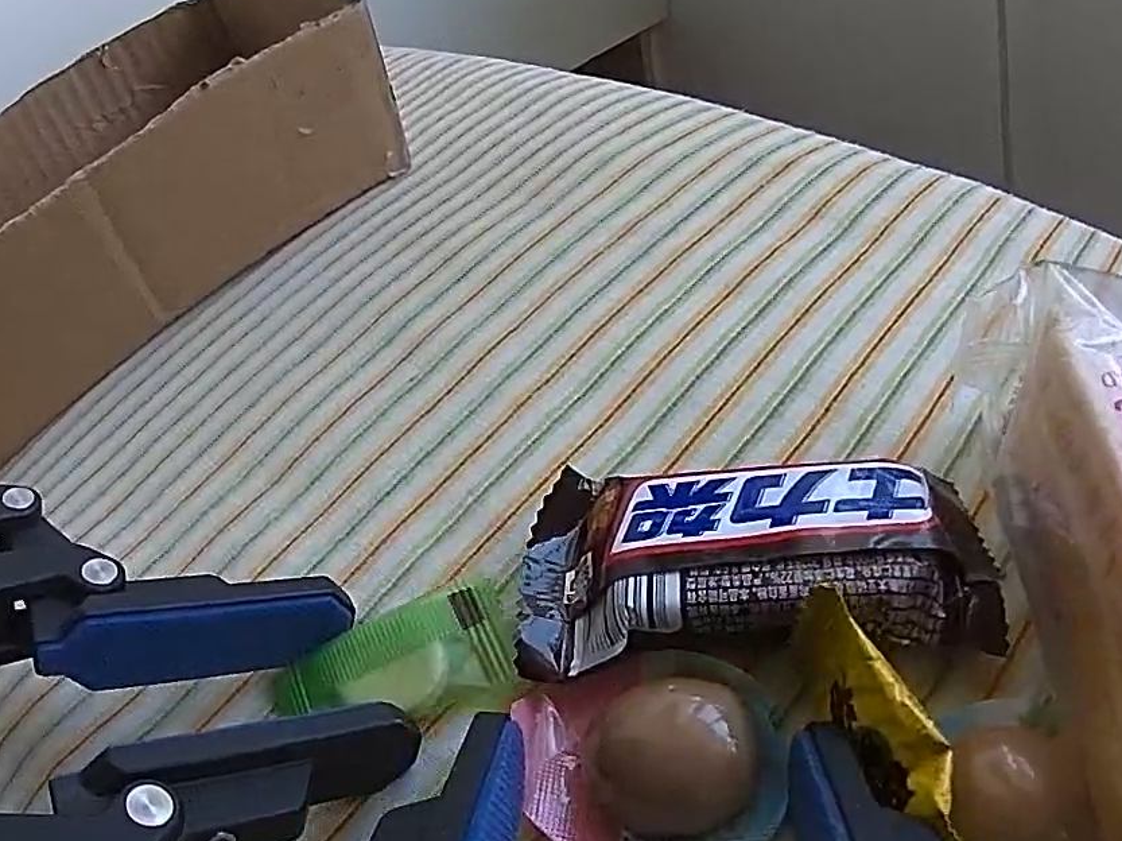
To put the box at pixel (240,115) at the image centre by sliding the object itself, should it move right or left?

right

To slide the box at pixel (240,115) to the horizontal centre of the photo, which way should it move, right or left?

right

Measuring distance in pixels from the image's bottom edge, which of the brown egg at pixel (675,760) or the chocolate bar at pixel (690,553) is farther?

the chocolate bar

